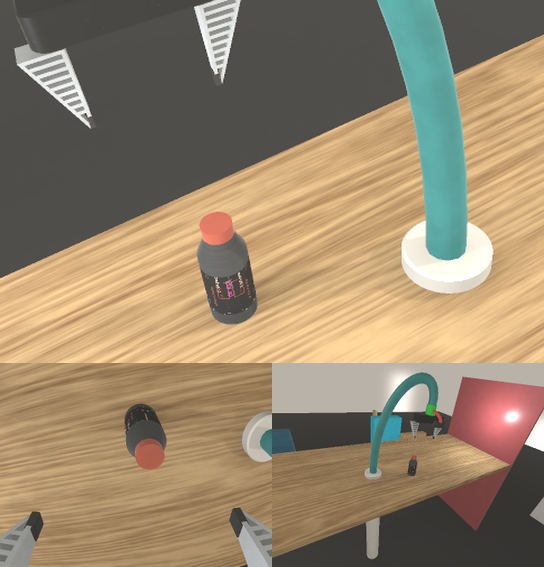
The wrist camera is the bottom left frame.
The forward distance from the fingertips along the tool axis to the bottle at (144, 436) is 139 mm.
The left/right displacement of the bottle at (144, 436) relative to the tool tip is 11 mm to the right.
